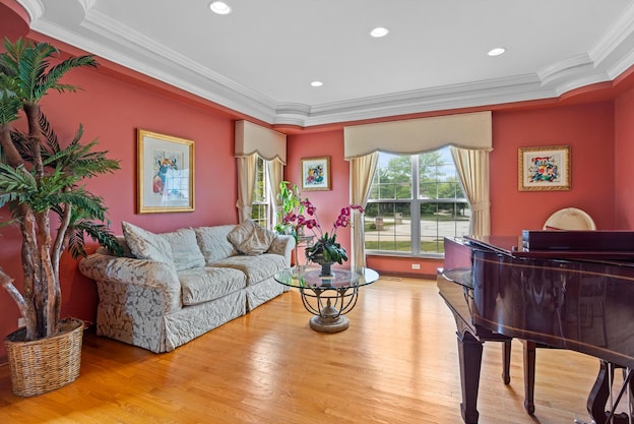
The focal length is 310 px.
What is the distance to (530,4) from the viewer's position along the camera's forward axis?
8.04 feet

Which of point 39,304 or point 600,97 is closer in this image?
point 39,304

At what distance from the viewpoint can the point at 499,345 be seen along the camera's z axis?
2711 millimetres

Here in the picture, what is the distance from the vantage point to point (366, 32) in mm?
2830

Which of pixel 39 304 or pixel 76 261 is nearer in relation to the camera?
pixel 39 304

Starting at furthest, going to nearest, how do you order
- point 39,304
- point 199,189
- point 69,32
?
point 199,189
point 69,32
point 39,304

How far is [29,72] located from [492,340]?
3.17 metres

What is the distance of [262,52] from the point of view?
3232mm

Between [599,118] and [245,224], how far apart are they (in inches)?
196

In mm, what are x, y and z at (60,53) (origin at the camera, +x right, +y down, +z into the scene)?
(-2221, -1373, 2631)

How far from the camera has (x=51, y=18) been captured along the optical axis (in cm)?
239

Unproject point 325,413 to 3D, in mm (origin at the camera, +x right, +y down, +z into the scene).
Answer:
(52, 1207, 1839)

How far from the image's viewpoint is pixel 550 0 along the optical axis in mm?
2399

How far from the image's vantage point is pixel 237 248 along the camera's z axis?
14.1 ft

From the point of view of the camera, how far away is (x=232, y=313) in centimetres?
330

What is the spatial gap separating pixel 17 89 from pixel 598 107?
19.6 feet

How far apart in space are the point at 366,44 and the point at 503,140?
2703 mm

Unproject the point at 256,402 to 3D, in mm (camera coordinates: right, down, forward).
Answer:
(-385, 1207, 1948)

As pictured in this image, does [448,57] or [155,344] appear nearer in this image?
[155,344]

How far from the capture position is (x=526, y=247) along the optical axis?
143 cm

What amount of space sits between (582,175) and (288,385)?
457 centimetres

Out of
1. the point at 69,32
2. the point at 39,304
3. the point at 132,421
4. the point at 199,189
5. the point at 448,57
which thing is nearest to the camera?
the point at 132,421

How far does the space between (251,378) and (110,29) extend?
10.3 feet
